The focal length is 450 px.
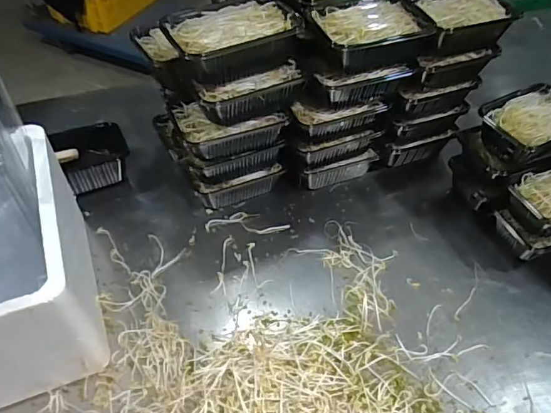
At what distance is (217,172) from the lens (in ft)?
2.581

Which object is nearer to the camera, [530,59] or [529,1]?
[530,59]

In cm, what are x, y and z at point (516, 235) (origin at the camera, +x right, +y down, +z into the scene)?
(41.4, 5.1, 75.0)

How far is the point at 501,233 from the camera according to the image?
778 millimetres

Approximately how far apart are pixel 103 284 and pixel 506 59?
1341 mm

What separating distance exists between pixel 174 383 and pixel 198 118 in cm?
39.4

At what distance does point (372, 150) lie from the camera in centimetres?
87.1

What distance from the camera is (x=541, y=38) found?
4.492ft

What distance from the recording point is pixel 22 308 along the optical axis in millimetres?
496

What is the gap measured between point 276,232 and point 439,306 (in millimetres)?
304

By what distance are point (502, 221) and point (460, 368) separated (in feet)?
0.901

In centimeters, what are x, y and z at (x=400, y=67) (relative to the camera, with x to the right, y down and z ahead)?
(20.4, -22.6, 73.4)

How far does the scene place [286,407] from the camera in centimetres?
59.0

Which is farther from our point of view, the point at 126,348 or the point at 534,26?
the point at 534,26

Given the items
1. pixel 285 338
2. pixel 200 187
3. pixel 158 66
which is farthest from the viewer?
pixel 200 187

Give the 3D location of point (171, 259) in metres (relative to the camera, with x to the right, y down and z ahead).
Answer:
(-0.173, 0.088, 0.774)

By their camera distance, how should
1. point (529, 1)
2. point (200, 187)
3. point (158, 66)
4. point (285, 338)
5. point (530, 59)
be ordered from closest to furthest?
point (285, 338) → point (158, 66) → point (200, 187) → point (530, 59) → point (529, 1)

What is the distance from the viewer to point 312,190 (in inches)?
34.91

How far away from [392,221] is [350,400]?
0.352m

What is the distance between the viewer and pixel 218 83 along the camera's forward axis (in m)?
0.656

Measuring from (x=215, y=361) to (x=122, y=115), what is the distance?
0.634 metres

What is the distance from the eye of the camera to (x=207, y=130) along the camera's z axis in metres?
0.724

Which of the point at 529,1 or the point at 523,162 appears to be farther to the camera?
the point at 529,1
